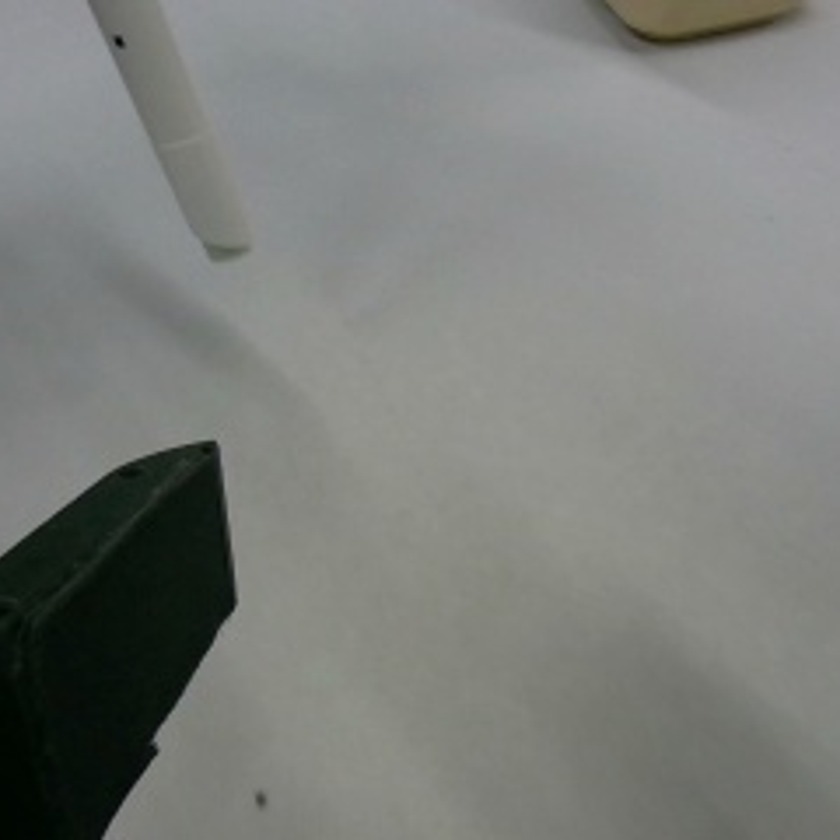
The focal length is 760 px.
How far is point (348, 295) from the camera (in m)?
0.220
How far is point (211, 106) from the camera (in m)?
0.299
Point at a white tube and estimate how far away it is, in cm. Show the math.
Position in the image: (169, 113)
Endpoints: (147, 134), (201, 110)
Span in the image = sqrt((201 - 147)**2 + (134 - 110)**2) = 59 px
Actual span ~ 1.3 cm
Distance from the camera = focal length * actual span / span in the image = 760 * 1.3 / 59 = 16.7 cm
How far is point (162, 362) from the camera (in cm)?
20.8
